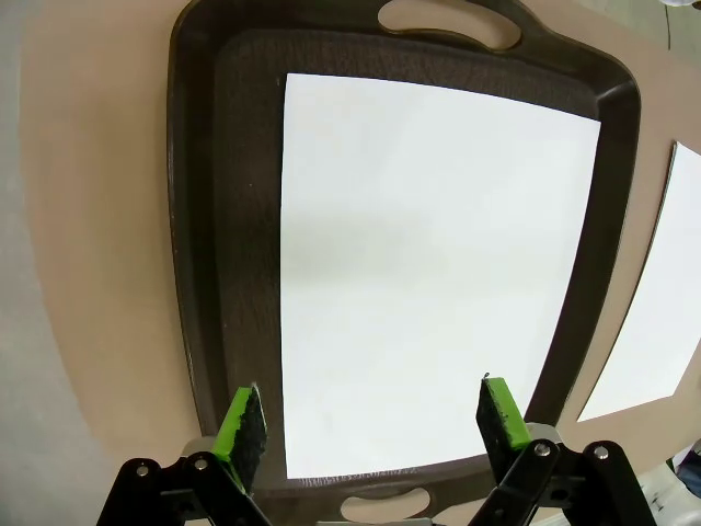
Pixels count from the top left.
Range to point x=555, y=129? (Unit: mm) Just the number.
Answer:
222
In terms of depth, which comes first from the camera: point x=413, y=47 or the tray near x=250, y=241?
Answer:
point x=413, y=47
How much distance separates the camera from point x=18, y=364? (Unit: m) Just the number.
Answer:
0.225
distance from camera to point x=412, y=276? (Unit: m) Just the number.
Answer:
0.244
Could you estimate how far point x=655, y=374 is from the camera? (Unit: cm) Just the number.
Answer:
36.0
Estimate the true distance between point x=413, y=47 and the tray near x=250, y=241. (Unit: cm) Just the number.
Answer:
14.2
